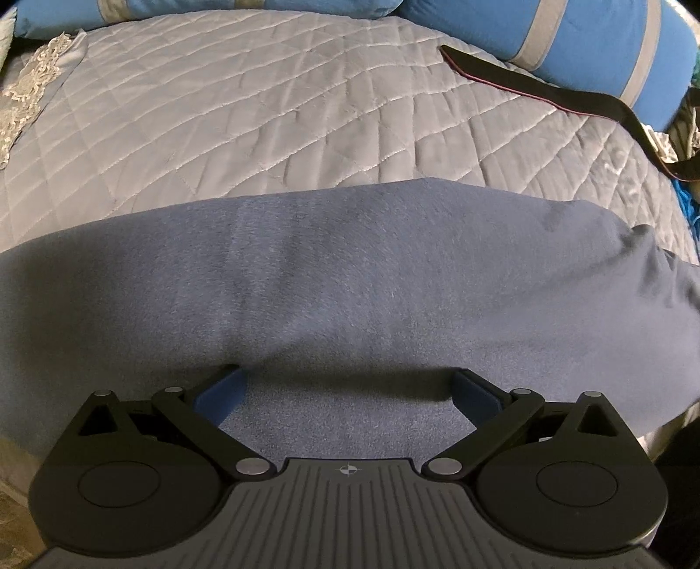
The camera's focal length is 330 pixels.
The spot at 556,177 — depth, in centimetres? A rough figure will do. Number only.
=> 26
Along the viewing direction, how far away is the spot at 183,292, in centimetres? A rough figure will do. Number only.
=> 13
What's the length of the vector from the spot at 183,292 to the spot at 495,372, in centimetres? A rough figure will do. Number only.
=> 15
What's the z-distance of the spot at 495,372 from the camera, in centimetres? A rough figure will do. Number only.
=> 15
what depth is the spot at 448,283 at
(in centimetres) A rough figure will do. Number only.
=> 15
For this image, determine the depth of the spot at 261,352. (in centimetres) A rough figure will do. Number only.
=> 13
